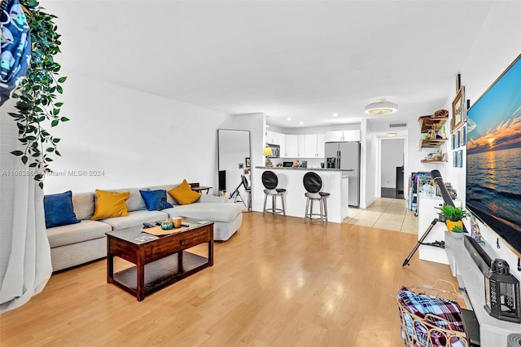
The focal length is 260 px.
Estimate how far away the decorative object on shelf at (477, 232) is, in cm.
213.7
